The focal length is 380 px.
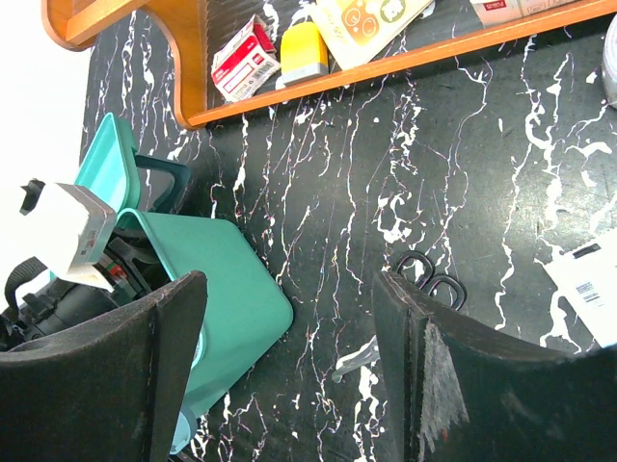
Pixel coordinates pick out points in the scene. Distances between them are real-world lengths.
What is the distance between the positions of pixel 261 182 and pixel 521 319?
0.27m

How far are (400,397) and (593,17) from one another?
26.3cm

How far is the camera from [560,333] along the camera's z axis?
257 mm

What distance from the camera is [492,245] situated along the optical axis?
0.926 ft

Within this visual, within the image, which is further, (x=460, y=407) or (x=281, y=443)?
(x=281, y=443)

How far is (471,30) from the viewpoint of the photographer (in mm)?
291

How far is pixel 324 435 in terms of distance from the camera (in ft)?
1.18

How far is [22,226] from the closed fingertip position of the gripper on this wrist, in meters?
0.18

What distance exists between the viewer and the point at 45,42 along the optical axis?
594 mm

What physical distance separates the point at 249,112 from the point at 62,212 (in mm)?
248

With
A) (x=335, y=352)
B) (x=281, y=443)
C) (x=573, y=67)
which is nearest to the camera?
(x=573, y=67)

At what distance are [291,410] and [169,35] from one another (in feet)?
1.40

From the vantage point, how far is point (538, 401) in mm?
52

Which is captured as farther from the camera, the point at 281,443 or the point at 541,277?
the point at 281,443

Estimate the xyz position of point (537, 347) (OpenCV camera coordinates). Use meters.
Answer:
(0.044, 0.022, 0.073)

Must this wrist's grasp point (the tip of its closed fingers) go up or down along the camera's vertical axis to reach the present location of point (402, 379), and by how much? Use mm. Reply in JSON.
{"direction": "down", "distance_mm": 24}

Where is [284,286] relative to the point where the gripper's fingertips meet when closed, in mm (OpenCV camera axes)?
(-17, 36, 240)

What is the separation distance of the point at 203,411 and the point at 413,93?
395 mm

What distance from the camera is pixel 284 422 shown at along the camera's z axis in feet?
1.27

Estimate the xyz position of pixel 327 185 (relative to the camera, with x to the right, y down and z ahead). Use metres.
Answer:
(0.017, -0.047, 0.363)

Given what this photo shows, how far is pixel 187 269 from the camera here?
31.4cm

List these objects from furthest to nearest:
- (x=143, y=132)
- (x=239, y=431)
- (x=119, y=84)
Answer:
(x=119, y=84)
(x=143, y=132)
(x=239, y=431)

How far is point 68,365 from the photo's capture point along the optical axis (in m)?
0.06

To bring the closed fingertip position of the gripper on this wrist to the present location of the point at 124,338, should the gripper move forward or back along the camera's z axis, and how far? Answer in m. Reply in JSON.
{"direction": "back", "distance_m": 0.069}

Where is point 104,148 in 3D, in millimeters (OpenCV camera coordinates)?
(-245, -103, 451)

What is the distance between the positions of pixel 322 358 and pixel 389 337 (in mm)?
258

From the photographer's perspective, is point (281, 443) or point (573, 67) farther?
point (281, 443)
